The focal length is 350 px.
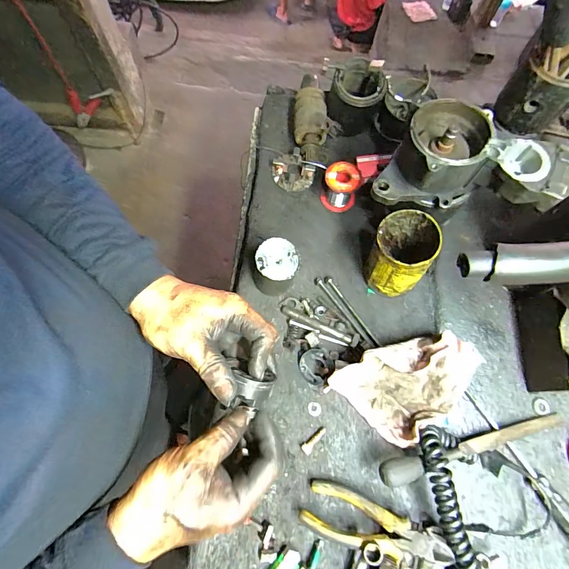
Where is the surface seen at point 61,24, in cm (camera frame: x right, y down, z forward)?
(-62.6, -73.0, 99.1)

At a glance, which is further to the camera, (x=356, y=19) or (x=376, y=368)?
(x=356, y=19)

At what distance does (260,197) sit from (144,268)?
281 millimetres

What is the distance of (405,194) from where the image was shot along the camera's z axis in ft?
1.357

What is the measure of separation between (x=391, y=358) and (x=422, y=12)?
2.347 meters

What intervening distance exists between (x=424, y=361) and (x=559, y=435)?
8.13 inches

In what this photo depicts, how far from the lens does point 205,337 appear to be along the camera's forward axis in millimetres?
307

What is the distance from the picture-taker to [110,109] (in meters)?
1.274

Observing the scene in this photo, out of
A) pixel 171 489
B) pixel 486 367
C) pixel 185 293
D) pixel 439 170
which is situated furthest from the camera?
pixel 486 367

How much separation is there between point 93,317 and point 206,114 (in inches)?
57.07

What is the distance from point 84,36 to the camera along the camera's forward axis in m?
1.030

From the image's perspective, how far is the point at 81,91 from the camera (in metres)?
1.213

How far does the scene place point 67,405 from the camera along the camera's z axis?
0.227 meters

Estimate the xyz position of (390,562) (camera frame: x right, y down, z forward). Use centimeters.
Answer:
(11.1, 29.1, 37.0)

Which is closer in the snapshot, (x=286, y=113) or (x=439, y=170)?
(x=439, y=170)

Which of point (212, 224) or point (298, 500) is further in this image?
point (212, 224)

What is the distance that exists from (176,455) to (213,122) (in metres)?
1.494

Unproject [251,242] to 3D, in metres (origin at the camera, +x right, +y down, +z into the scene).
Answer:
(-0.050, -0.063, 0.529)

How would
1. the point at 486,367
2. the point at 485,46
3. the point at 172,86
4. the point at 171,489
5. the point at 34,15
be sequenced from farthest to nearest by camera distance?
the point at 485,46 > the point at 172,86 > the point at 34,15 > the point at 486,367 > the point at 171,489

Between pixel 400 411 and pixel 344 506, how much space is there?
129 mm

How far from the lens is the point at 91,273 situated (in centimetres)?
30.8

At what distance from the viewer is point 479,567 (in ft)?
1.183

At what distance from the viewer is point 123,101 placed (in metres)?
1.236
